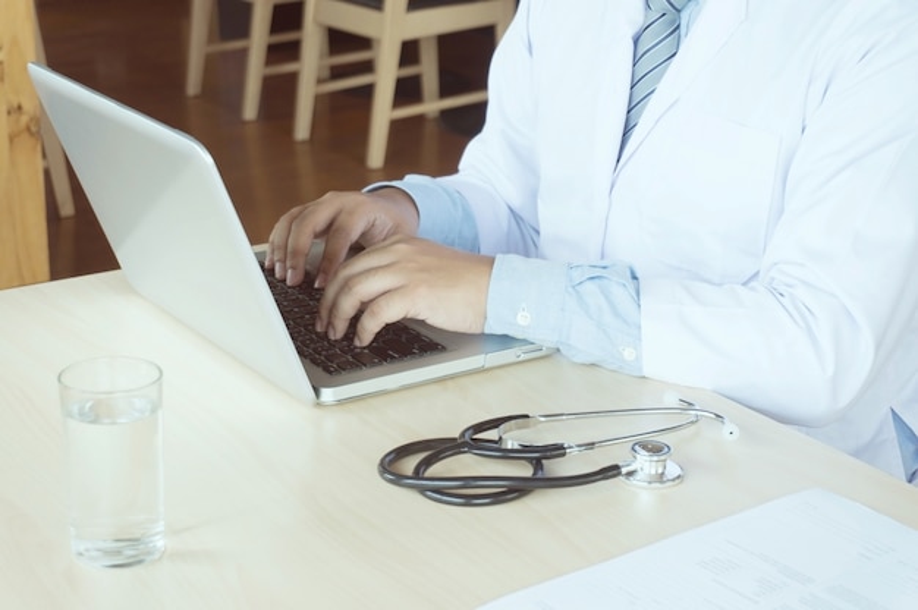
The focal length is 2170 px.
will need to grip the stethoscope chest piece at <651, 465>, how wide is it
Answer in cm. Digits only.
3.7
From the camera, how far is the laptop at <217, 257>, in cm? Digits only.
169.0
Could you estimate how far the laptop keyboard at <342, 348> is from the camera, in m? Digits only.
1.826
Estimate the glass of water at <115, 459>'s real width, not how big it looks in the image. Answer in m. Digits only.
0.066
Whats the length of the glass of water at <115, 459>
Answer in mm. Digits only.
144
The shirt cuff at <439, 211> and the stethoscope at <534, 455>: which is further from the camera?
shirt cuff
